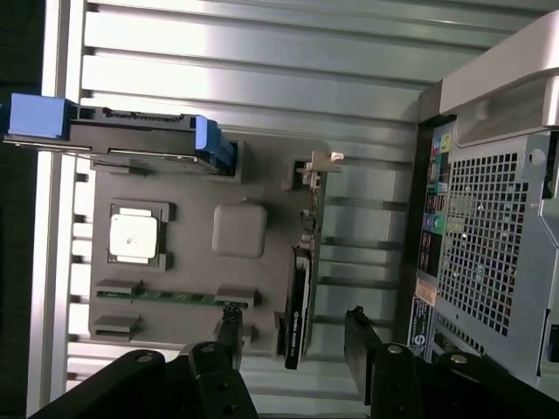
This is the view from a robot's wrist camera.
How far away does the gpu @ (301, 283) sit from the point where this was shot?
a: 497 millimetres b: 258 millimetres
b: 258 millimetres
How far away does the spot at (380, 184) sit from the point where this was shot?
a: 337 millimetres b: 730 millimetres
a: 337 millimetres
How far away does the spot at (132, 205) sit from the point where this was shot?
a: 644 millimetres b: 314 millimetres c: 2710 millimetres d: 1321 millimetres
b: 314 millimetres
How far away does the spot at (510, 320) sit from the point where this was shot?
a: 199 millimetres b: 300 millimetres c: 87 millimetres d: 131 millimetres
a: 199 millimetres
